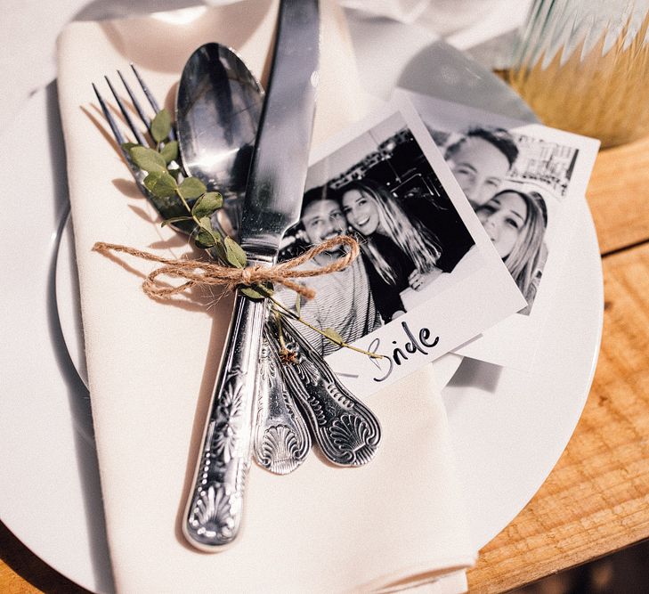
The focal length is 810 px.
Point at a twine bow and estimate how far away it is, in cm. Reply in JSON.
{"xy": [234, 275], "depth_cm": 33.9}
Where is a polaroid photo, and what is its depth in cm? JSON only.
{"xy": [393, 252], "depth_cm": 36.8}
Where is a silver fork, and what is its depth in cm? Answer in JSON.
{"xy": [271, 388], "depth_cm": 34.2}
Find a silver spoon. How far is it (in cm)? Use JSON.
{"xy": [226, 171], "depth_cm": 38.3}
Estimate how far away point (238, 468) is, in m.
0.322
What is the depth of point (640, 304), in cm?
41.7
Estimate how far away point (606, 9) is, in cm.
39.1
